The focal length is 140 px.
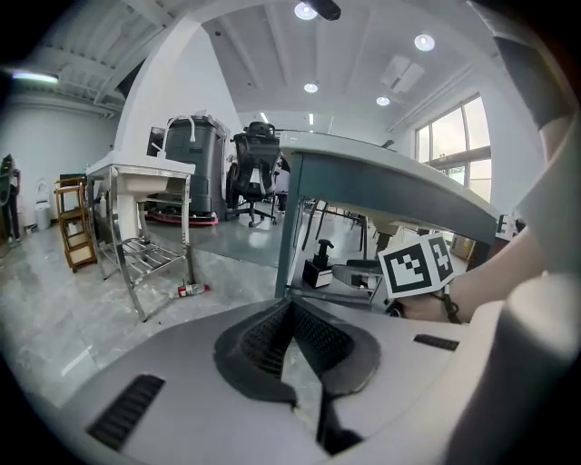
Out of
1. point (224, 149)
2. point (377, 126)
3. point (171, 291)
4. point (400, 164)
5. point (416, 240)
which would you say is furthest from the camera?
point (377, 126)

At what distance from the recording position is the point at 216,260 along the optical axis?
2.479ft

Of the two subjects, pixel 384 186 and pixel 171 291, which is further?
pixel 171 291

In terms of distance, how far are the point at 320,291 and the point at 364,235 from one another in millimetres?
651

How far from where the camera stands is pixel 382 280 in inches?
6.56

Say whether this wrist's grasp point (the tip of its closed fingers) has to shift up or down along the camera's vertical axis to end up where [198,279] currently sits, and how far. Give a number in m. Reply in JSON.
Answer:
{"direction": "down", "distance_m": 0.270}

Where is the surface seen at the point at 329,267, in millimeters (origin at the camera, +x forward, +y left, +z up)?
(390, -117, -103)

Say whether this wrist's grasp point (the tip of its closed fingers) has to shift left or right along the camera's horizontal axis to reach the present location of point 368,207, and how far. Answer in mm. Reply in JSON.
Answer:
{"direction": "right", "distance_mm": 135}

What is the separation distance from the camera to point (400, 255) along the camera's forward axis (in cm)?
14.1

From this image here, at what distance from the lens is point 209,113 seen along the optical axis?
72.67 inches

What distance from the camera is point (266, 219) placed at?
6.571 ft

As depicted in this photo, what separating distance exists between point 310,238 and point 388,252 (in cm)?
119.5

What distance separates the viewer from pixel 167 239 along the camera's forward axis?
2.595 feet

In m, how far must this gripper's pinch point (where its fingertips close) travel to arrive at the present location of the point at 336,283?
0.356

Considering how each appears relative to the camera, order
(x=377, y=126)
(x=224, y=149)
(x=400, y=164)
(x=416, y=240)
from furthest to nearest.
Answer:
(x=377, y=126) > (x=224, y=149) > (x=400, y=164) > (x=416, y=240)

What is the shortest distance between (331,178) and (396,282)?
190mm

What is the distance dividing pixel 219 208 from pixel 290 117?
703.9 cm

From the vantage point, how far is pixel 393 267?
0.146m

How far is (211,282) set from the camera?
2.655ft

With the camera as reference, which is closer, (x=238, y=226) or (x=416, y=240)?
(x=416, y=240)

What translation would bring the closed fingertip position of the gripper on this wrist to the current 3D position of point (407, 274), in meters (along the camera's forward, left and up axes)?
(0.020, -0.130, 0.004)

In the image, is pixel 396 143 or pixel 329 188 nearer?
pixel 329 188

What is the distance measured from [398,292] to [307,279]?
0.289 m

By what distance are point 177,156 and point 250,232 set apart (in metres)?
0.976

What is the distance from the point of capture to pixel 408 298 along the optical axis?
142 mm

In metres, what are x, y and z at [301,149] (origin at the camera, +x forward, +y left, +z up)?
(0.215, -0.020, 0.143)

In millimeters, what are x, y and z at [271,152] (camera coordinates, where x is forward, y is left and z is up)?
(1341, 196, 861)
